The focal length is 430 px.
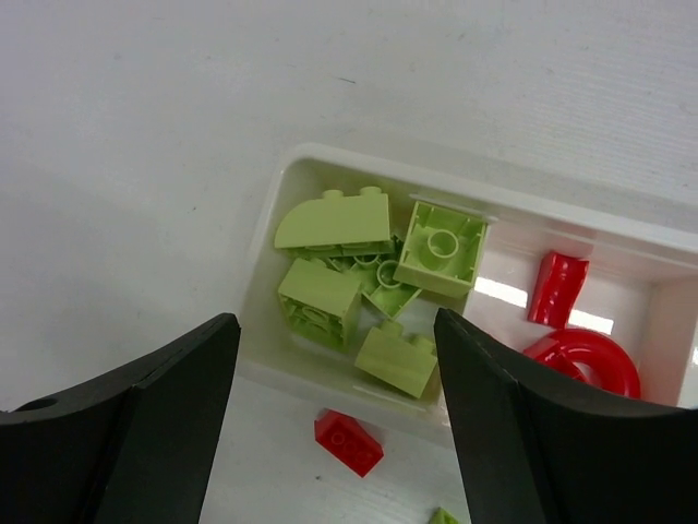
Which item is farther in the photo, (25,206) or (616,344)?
(25,206)

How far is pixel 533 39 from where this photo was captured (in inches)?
9.05

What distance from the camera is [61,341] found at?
0.252 metres

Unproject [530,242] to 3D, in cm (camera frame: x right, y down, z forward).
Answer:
(8.1, -1.0, 19.3)

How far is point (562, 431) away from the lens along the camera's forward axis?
2.41 inches

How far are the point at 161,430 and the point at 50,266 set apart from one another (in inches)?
8.76

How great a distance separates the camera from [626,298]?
204 millimetres

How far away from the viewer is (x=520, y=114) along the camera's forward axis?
0.226 metres

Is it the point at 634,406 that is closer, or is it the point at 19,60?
the point at 634,406

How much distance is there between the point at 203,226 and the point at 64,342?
0.108 m

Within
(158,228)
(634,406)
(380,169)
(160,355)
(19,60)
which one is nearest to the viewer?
(634,406)

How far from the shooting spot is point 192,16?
264 millimetres

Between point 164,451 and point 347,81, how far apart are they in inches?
8.36

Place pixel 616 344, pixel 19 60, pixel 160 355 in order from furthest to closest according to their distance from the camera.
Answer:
pixel 19 60, pixel 616 344, pixel 160 355

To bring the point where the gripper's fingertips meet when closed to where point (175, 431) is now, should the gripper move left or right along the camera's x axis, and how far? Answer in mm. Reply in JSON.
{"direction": "left", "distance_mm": 35}

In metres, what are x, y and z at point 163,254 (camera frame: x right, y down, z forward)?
(-0.109, -0.006, 0.248)

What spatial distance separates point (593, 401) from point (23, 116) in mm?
345

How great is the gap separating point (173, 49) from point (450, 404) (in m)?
0.260

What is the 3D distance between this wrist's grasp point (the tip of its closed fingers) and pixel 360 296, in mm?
49

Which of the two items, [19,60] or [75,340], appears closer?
[75,340]

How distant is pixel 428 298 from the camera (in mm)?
217

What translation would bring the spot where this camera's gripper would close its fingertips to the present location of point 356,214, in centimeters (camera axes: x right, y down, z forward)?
(0.7, -3.9, 2.2)

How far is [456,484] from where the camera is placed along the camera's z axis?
210 millimetres

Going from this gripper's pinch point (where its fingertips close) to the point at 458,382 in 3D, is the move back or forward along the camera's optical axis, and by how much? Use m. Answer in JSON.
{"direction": "back", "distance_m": 0.028}

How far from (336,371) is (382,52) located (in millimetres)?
176

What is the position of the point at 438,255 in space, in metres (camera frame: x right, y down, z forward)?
(0.036, -0.004, 0.178)

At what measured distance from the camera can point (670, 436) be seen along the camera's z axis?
0.145ft
